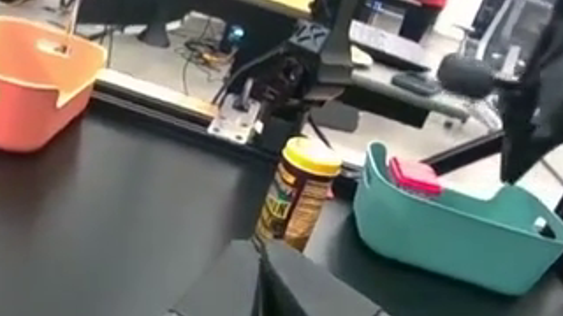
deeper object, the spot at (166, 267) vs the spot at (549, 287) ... spot at (549, 287)
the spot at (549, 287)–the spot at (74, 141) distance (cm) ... 54.6
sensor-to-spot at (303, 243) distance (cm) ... 51.3
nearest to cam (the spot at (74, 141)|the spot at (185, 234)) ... spot at (185, 234)
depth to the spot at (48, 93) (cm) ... 50.8
